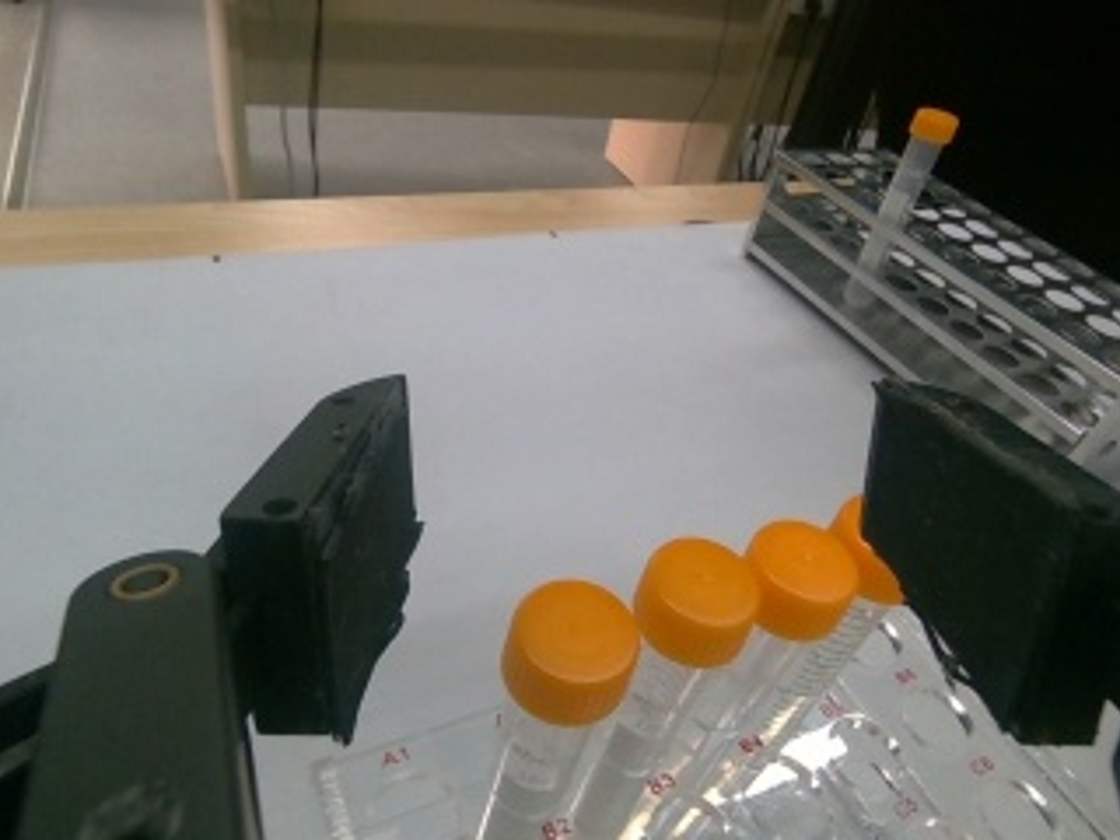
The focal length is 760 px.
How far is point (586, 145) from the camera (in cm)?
254.9
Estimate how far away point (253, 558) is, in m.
0.070
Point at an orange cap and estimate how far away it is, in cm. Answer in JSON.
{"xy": [572, 649], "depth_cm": 11.6}
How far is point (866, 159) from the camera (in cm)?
48.6
